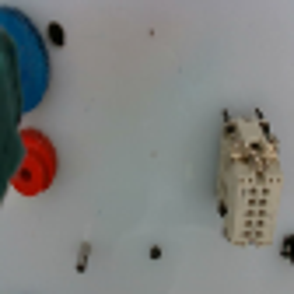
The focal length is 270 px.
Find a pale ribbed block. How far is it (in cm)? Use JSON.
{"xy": [246, 180], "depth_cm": 23.9}
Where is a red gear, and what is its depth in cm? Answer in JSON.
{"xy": [33, 162], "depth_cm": 32.3}
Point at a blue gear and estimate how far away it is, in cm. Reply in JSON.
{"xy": [26, 68], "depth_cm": 30.6}
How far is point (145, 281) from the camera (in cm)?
40.3
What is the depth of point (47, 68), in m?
0.31
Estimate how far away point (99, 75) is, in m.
0.30
